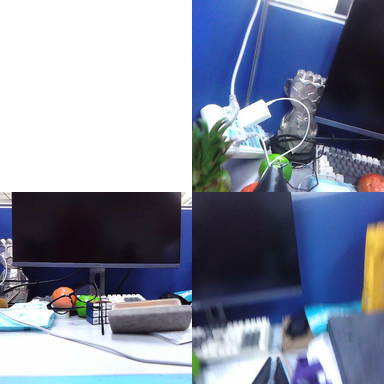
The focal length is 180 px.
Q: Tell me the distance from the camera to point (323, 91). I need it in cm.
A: About 47.6 centimeters.
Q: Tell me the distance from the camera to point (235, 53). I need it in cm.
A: About 45.8 centimeters.
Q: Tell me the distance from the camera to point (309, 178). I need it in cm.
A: About 50.6 centimeters.
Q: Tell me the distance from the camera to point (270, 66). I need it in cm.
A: About 66.8 centimeters.
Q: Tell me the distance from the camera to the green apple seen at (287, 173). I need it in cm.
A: About 43.2 centimeters.
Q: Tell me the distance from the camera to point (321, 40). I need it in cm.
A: About 61.2 centimeters.
